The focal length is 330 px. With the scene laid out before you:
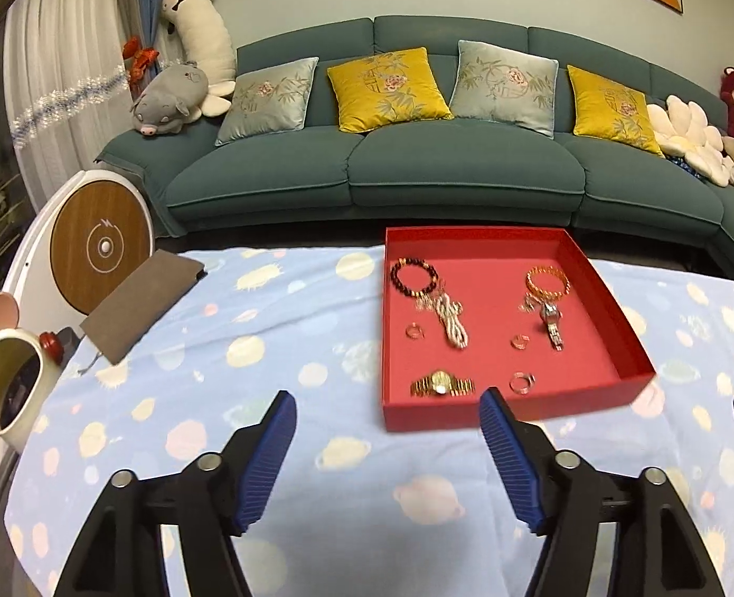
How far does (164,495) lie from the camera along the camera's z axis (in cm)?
6.3

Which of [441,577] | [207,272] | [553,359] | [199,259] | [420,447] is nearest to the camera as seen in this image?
[441,577]

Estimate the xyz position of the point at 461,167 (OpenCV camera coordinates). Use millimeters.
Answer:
(254, -363, 822)

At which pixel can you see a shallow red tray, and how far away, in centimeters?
(625,339), 24.2 centimeters

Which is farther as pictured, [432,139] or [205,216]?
[205,216]

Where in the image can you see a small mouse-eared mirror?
(12, 386)

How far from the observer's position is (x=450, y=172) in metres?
0.83

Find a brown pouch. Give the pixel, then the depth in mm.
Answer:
(142,305), 397 mm

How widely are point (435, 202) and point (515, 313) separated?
2.059 ft

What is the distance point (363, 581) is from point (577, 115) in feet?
4.86

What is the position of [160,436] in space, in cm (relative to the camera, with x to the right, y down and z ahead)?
(-20.5, 13.1, 25.4)

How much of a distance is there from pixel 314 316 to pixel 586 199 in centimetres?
87.8

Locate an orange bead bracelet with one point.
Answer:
(547,282)

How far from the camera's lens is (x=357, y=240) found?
1215 mm

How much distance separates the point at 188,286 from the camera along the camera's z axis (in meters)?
0.43

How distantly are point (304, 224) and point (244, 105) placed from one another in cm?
60.0

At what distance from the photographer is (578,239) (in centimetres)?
95.1

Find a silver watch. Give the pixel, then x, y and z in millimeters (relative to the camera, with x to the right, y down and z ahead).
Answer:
[552, 323], at (194, 25, 303)

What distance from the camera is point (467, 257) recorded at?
0.41 meters

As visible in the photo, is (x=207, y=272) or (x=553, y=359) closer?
(x=553, y=359)

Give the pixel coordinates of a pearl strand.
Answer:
[453,323]

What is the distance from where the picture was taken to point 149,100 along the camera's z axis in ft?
2.75

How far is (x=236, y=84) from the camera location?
120.4cm
